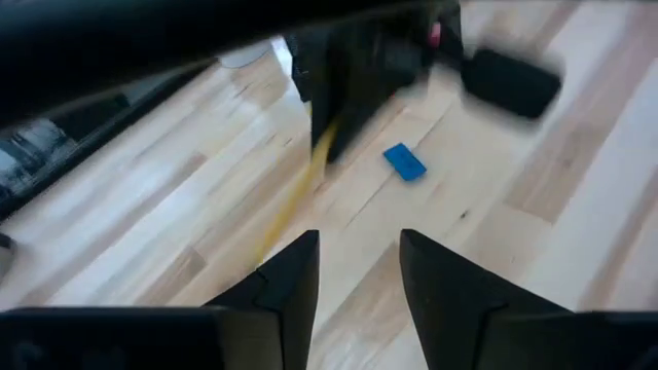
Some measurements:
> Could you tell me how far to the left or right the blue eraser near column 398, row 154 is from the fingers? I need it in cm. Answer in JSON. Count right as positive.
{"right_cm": 5.3}
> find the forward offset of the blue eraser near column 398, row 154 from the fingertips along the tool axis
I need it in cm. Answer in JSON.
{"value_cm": 21.5}
